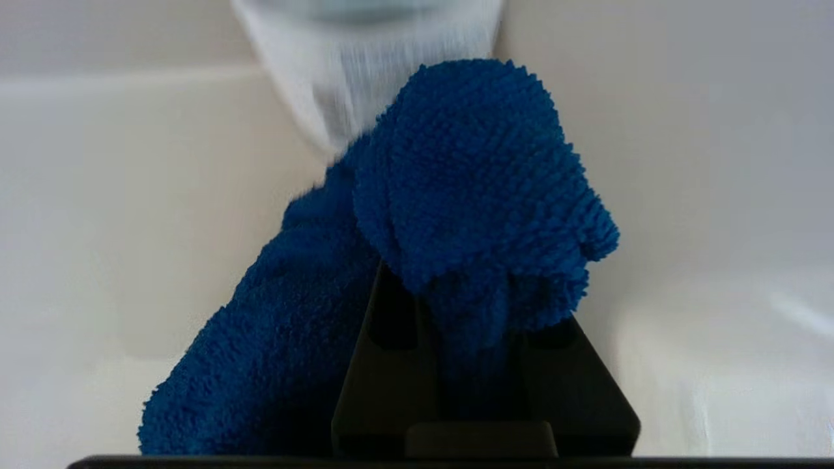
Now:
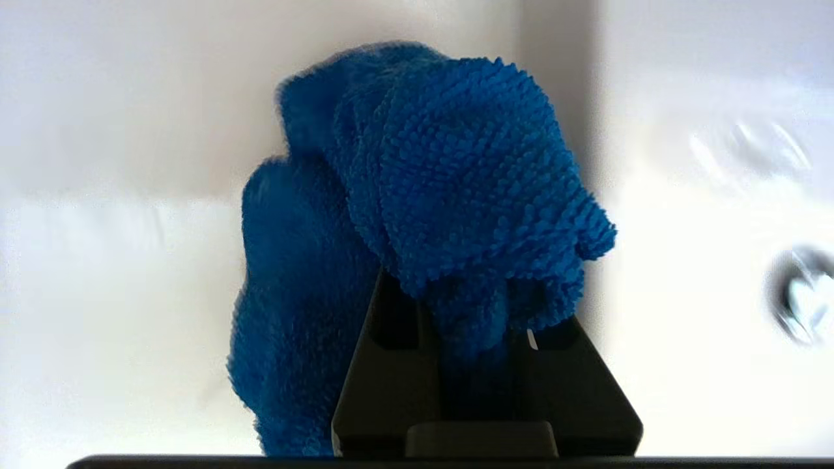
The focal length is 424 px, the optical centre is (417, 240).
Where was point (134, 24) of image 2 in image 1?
[23, 303]
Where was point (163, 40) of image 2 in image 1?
[50, 313]
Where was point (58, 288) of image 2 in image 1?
out of view
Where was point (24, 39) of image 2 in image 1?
out of view
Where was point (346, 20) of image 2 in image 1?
[235, 248]
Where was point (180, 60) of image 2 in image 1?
[65, 330]
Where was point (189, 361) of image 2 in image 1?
out of view
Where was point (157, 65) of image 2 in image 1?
[41, 340]
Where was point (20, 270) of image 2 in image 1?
out of view
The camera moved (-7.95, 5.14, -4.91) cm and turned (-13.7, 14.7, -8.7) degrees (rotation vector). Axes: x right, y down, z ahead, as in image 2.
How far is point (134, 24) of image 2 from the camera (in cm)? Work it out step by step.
Same point in image 1: (23, 303)
Lens distortion: small
With the camera's turn undone = (23, 303) rotated by (13.7, -14.7, 8.7) degrees = (-257, 111)
Disparity in x = -257 − 134 = -391 px
Pixels from centre = -257 − 417 = -674 px
Depth = (focal length × move right − pixels from centre × move ahead) ÷ disparity = (424 × (-7.95) − (-674) × (-4.91)) ÷ (-391) = (-3370.8 − 3309.34) ÷ (-391) = -6680.14 ÷ (-391) = 17.1 cm
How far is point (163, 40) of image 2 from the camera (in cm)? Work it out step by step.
Same point in image 1: (50, 313)
Lens distortion: small
With the camera's turn undone = (50, 313) rotated by (13.7, -14.7, 8.7) degrees = (-205, 132)
Disparity in x = -205 − 163 = -368 px
Pixels from centre = -205 − 417 = -622 px
Depth = (focal length × move right − pixels from centre × move ahead) ÷ disparity = (424 × (-7.95) − (-622) × (-4.91)) ÷ (-368) = (-3370.8 − 3054.02) ÷ (-368) = -6424.82 ÷ (-368) = 17.5 cm
